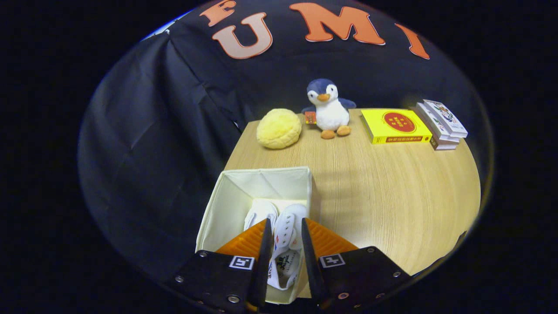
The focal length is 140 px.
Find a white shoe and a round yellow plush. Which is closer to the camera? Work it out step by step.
White shoe: at (262, 210), depth ≈ 34.5 cm
Round yellow plush: at (280, 127), depth ≈ 44.5 cm
Depths: 34.5 < 44.5
Answer: white shoe
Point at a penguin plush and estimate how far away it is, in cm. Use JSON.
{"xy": [332, 107], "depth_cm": 41.9}
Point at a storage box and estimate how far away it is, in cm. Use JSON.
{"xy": [284, 186], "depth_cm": 29.6}
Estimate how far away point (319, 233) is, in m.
0.108
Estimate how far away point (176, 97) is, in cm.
57.4
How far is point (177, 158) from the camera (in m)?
0.671
